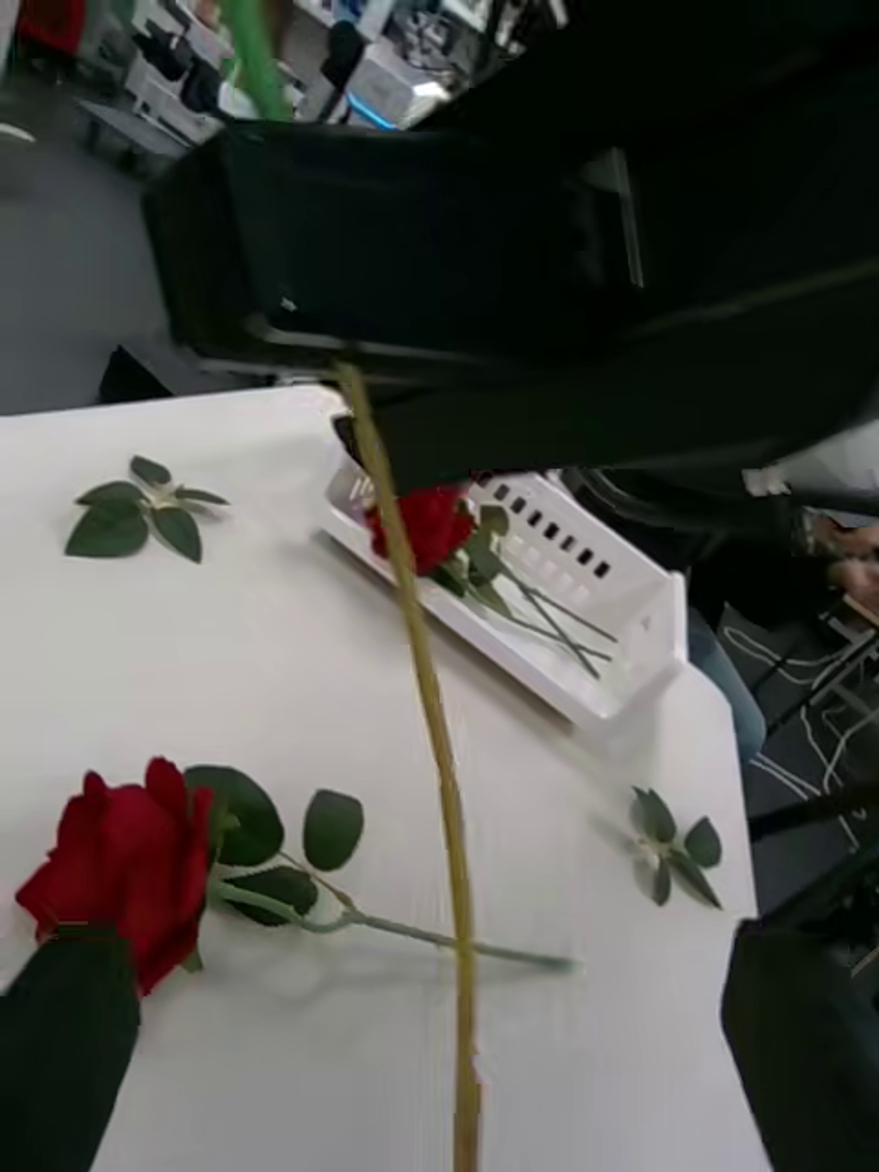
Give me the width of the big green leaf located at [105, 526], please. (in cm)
5.2 cm
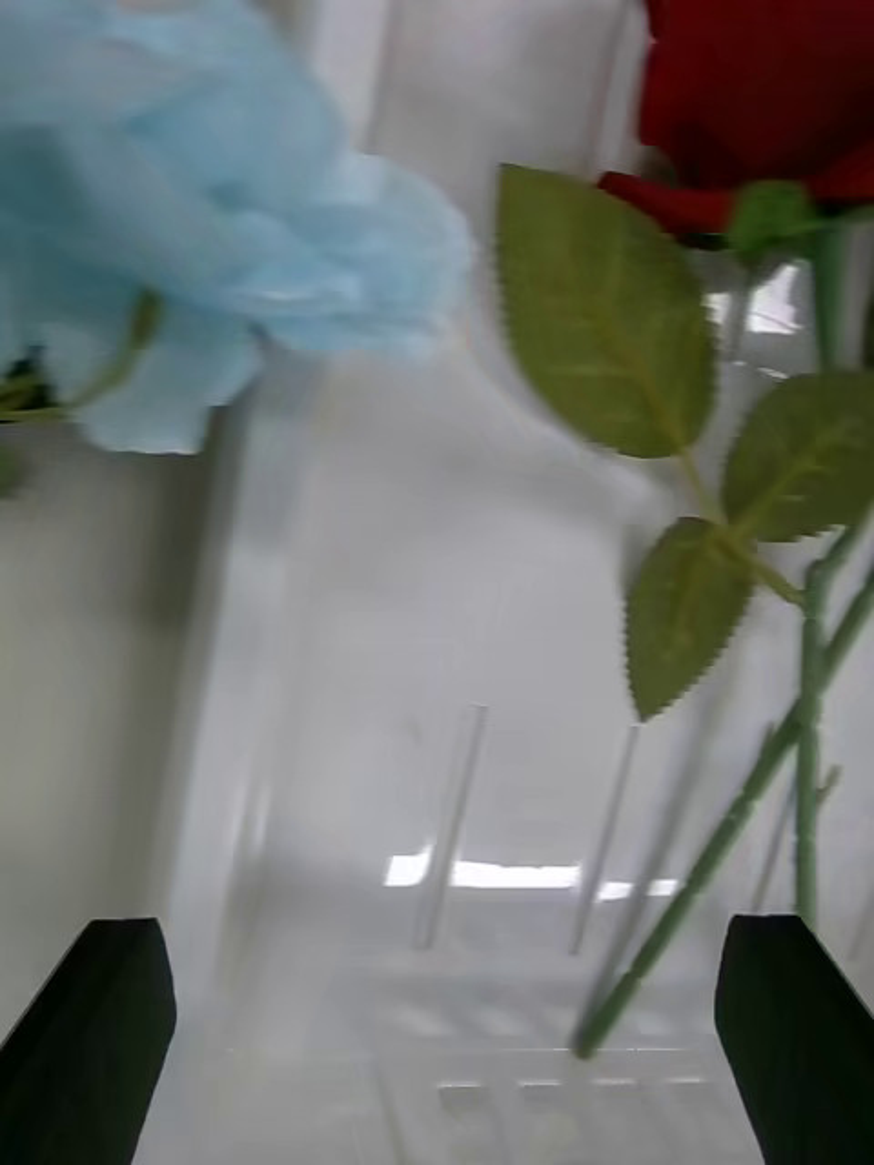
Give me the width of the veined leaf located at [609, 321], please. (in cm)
5.3 cm
